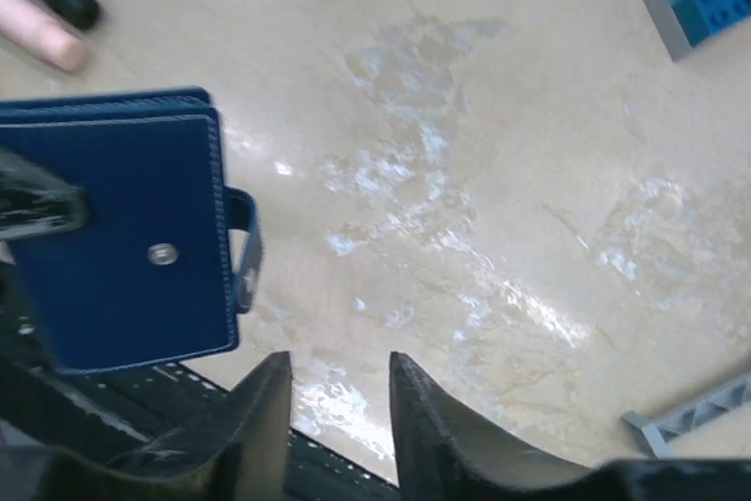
To line the gripper up with the blue card holder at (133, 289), it needs to move 77 mm to the left.
The blue card holder appears at a camera distance of 190 mm.
